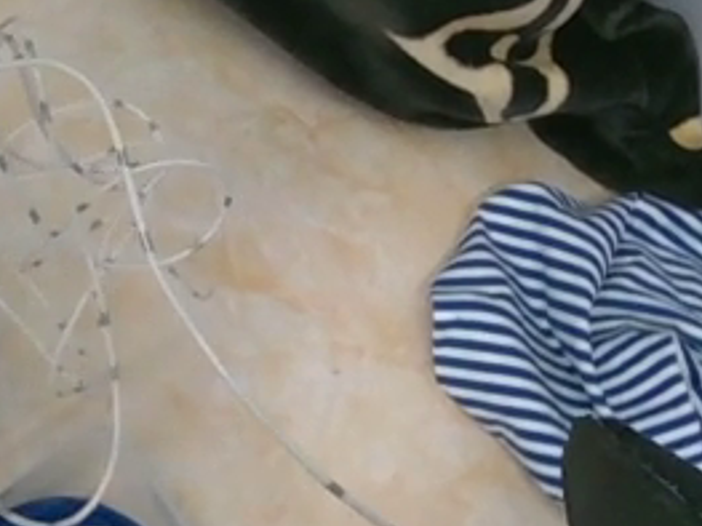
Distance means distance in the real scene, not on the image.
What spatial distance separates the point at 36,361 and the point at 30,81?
0.477 feet

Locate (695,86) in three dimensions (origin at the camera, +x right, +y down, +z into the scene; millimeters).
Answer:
(193, -99, 658)

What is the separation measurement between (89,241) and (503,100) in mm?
211

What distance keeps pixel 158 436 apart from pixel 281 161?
0.159 metres

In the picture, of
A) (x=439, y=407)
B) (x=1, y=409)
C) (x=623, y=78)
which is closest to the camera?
(x=1, y=409)

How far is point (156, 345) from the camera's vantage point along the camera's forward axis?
0.545 m

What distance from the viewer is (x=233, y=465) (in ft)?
1.752

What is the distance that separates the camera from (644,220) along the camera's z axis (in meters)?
0.612

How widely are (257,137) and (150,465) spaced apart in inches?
7.11

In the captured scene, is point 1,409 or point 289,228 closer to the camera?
point 1,409

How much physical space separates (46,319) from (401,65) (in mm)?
209

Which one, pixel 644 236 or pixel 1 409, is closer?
pixel 1 409

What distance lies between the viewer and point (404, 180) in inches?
24.21

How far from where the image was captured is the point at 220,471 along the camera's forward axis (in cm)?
53.1

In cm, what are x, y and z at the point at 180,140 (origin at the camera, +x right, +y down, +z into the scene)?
(-8.8, -6.2, 58.7)

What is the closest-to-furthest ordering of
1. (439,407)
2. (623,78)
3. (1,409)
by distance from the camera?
(1,409) → (439,407) → (623,78)

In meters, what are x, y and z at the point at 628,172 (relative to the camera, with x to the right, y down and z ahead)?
(0.148, -0.049, 0.627)

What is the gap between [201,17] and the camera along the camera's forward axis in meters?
0.617

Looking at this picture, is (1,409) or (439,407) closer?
(1,409)

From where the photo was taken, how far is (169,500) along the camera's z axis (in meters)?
0.519

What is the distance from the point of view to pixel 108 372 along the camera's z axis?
0.533 metres

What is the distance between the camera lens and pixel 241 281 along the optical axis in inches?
22.39

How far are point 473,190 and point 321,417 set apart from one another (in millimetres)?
155
